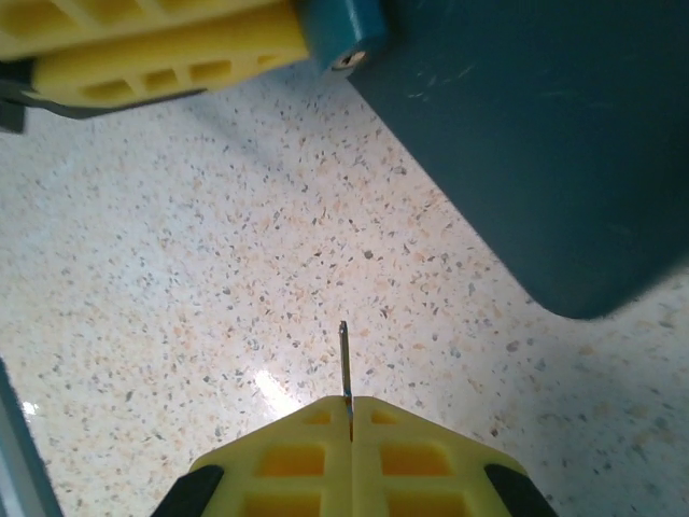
please estimate depth for the padlock at (x=342, y=30) Answer: roughly 7.4 cm
Can you tell how far point (x=392, y=251) is from the camera? Answer: roughly 16.3 cm
Point (x=160, y=299) and point (x=413, y=271): which is further from the camera? Answer: point (x=160, y=299)
For point (x=268, y=47) and point (x=111, y=432), which is farther from the camera? Answer: point (x=111, y=432)
Estimate depth: the table at (x=215, y=280). Answer: roughly 19.8 cm
Which is closest to the camera between point (x=410, y=336) and point (x=47, y=137)? Answer: point (x=410, y=336)
